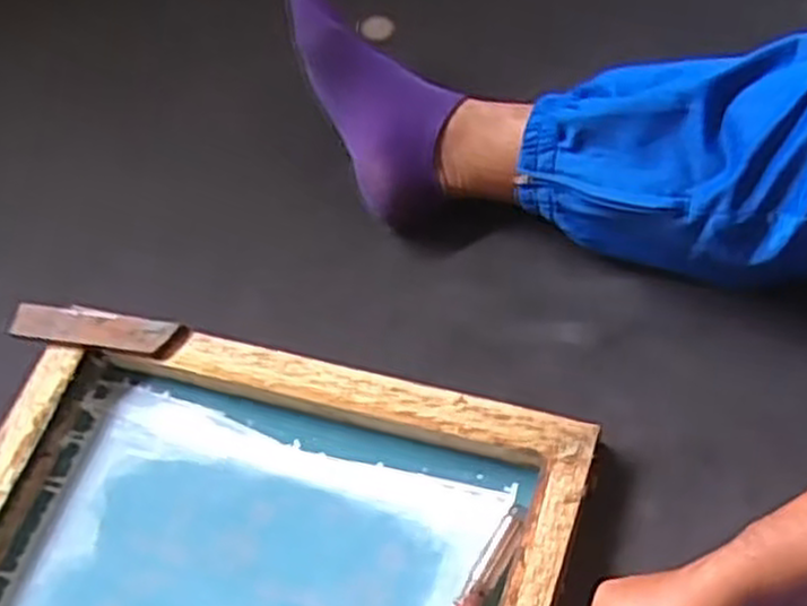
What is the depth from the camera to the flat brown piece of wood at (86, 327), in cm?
76.3
